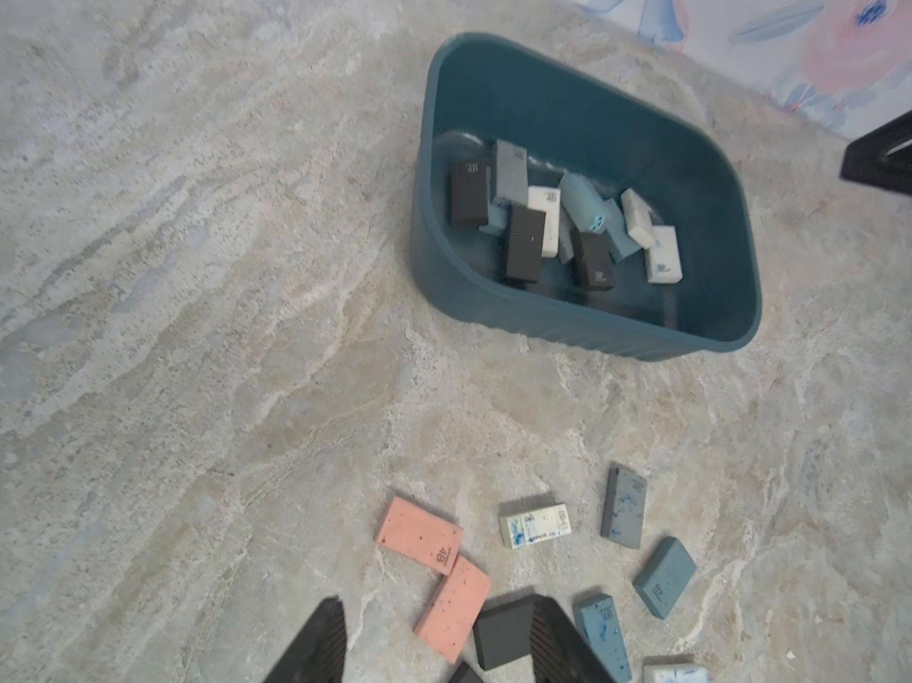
- I'm wondering whether the pink eraser is less wide than 5.7cm.
- Yes
